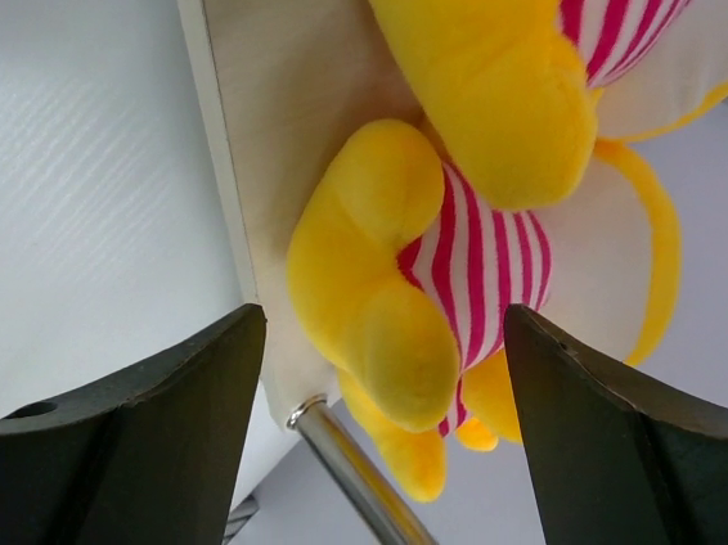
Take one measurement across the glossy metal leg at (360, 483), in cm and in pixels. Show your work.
Actual size ≈ 2.2 cm
Edge pixels: (346, 495), (377, 470)
Size in the image = sqrt((377 - 346)^2 + (495 - 470)^2) = 40 px
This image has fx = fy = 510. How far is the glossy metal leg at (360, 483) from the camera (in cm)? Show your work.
Distance = focal length * actual size / size in the image = 510 * 2.2 / 40 = 28.1 cm
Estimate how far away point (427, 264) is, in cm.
15.9
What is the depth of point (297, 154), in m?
0.173
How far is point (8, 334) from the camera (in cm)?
21.4
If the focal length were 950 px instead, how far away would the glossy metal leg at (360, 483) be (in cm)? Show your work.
Distance = focal length * actual size / size in the image = 950 * 2.2 / 40 = 52.2 cm
